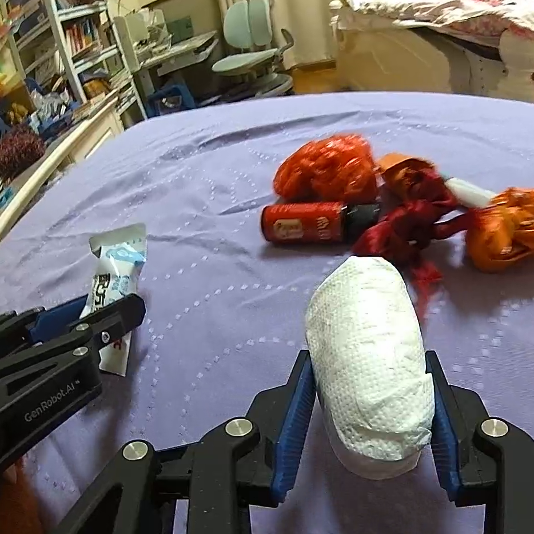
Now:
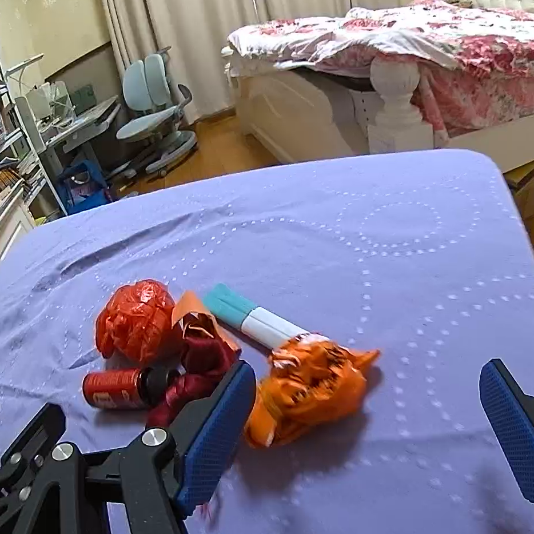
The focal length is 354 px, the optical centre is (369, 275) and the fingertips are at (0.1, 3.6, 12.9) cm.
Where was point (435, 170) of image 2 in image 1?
out of view
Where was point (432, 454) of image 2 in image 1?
out of view
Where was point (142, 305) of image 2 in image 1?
[354, 147]
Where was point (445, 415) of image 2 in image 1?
out of view
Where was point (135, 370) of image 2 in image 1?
[337, 202]
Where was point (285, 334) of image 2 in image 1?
[488, 195]
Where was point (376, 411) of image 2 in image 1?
out of view
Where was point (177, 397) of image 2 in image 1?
[405, 215]
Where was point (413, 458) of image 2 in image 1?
out of view
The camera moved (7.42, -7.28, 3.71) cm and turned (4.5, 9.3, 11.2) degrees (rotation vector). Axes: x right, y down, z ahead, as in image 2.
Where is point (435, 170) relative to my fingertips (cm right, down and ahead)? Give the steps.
Match in image 1: out of view, so can't triangulate
Depth ≈ 29.2 cm
Right of the camera ≈ 5.7 cm
Down from the camera ≈ -9.1 cm
From the fingertips = (right, down, depth) − fingertips = (5.7, -9.1, 29.2) − (0.1, 3.6, 12.9) = (5.6, -12.7, 16.3) cm
Is that point where the fingertips would close? no
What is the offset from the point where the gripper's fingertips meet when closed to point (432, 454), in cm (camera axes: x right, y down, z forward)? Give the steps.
Match in image 1: out of view, so can't triangulate
Depth ≈ 13.4 cm
Right of the camera ≈ 2.7 cm
Down from the camera ≈ 7.6 cm
From the fingertips = (right, down, depth) − fingertips = (2.7, 7.6, 13.4) − (0.1, 3.6, 12.9) = (2.6, 4.0, 0.5) cm
Is that point where the fingertips would close? no
